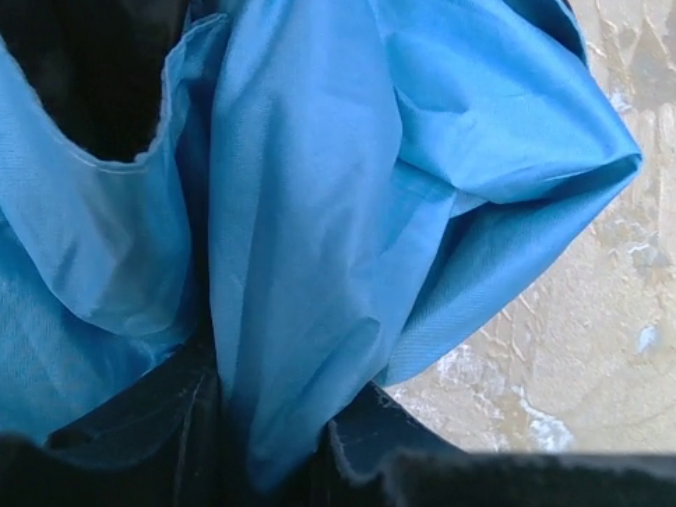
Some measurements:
Query: How far off is the spot at (337, 55) from whoever took this picture?
a: 11 mm
b: 46 mm
c: 95 mm
d: 22 mm
Result: c
Query: How far off is the spot at (275, 92) from whoever took this picture?
a: 245 mm
b: 56 mm
c: 91 mm
d: 150 mm
Result: c
Query: How far off is the spot at (497, 133) from whoever took this picture?
a: 108 mm
b: 233 mm
c: 159 mm
Result: a
Query: How far off is the spot at (69, 232) from whoever took this picture?
a: 91 mm
b: 23 mm
c: 45 mm
d: 181 mm
Result: a
Query: How far off is the spot at (20, 291) from whoever took this picture?
a: 713 mm
b: 104 mm
c: 197 mm
d: 375 mm
Result: b
Query: How far off is the spot at (611, 175) from whoever took this picture?
a: 164 mm
b: 114 mm
c: 80 mm
d: 56 mm
Result: b
Query: depth from camera for the spot at (137, 337)
a: 68 mm
b: 108 mm
Result: b
Query: The spot at (137, 337) from the spot at (69, 232), distance (millimeters)?
Result: 26 mm
